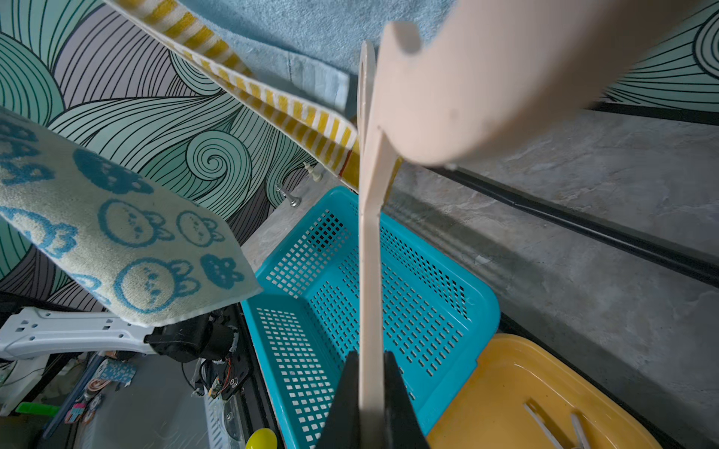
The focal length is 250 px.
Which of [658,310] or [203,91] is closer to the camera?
[658,310]

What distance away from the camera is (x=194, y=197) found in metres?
0.67

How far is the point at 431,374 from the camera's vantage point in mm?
339

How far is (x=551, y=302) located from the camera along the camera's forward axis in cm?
31.9

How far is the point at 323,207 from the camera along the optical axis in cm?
48.4

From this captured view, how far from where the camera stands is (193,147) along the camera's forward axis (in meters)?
0.63

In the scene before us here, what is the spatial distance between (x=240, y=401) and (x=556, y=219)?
0.59 metres

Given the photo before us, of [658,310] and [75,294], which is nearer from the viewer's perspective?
[658,310]

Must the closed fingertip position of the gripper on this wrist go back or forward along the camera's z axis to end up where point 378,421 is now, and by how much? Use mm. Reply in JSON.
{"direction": "back", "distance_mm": 32}

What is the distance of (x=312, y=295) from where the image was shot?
511 millimetres

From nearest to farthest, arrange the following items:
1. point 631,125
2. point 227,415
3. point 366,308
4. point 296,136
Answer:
point 366,308
point 296,136
point 631,125
point 227,415

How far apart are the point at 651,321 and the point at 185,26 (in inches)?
20.09

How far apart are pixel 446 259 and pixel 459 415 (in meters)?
0.17

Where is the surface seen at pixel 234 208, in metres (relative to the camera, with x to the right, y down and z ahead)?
(-0.386, -0.038, 0.741)

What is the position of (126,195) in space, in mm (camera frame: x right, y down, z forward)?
(-247, -25, 259)

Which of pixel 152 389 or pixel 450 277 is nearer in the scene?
pixel 450 277

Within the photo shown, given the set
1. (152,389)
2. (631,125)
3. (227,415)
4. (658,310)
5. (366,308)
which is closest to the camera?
(366,308)

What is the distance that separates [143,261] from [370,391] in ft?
0.92

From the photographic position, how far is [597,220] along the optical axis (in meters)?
0.34

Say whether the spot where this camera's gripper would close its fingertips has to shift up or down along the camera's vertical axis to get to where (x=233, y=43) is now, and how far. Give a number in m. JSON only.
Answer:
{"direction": "up", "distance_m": 0.185}

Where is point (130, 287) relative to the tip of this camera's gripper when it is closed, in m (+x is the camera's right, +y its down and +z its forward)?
(-0.223, 0.007, 0.142)

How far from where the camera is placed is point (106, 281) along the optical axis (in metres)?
0.23

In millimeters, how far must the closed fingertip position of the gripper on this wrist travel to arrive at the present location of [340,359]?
360

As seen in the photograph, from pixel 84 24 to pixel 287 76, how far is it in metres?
0.56

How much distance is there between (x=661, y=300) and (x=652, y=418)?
0.11m

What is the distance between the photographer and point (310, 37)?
195mm

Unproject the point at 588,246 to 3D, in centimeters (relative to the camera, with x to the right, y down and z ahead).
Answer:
(29.1, 3.0, 33.0)
